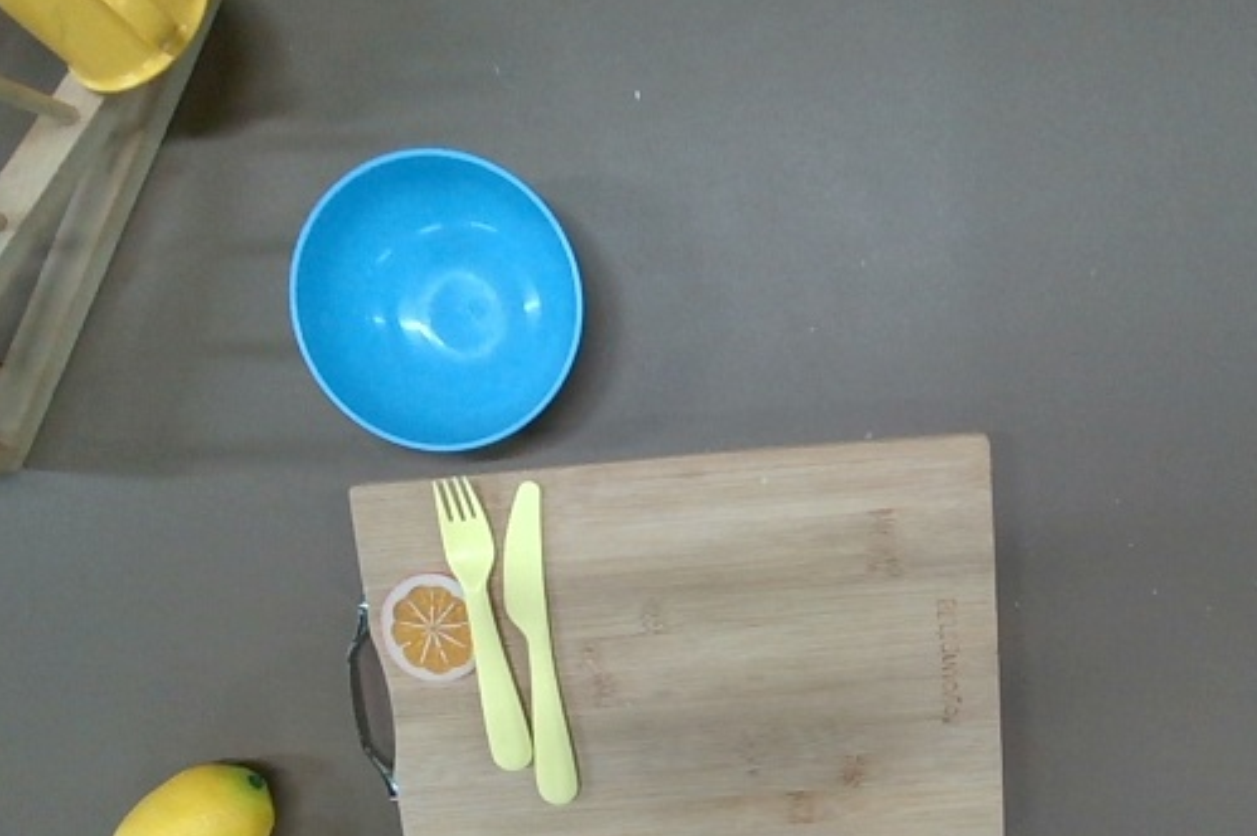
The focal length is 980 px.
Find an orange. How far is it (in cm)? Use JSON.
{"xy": [426, 635], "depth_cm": 51.1}
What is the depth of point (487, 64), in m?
0.475
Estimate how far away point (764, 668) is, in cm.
51.5
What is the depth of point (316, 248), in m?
0.443
